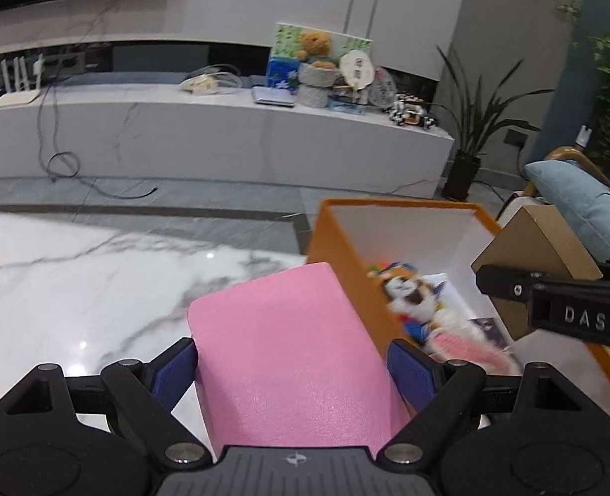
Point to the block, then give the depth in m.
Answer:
(533, 250), 0.175 m

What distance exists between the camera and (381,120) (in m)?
1.398

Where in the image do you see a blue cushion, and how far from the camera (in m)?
(594, 216), 0.585 m

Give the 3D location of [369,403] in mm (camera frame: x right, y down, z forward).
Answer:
(22, 51, 115)

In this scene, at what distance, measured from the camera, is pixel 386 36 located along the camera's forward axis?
136.7 centimetres

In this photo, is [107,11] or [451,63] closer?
[107,11]

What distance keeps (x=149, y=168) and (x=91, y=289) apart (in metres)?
1.045

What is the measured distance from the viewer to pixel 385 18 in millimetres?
1317

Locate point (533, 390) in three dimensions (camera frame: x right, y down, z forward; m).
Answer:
(0.054, 0.033, 0.072)

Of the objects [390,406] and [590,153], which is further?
[590,153]

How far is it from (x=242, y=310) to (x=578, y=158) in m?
1.003

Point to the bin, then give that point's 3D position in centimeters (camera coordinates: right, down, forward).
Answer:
(339, 246), at (2.8, -0.1, 30.7)

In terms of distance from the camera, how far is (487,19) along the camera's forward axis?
52.88 inches

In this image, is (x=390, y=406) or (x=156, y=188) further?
(x=156, y=188)

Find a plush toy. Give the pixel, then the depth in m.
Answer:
(414, 296), 0.311 m

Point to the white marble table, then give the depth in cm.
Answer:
(44, 296), 32.2 cm

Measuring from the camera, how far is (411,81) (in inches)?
59.64

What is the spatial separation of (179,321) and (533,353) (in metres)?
0.371

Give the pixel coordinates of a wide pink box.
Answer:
(289, 350)

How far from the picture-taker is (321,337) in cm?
13.5

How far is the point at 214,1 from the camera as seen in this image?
1165mm

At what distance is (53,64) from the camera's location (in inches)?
43.75

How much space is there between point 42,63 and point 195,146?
77.4 centimetres
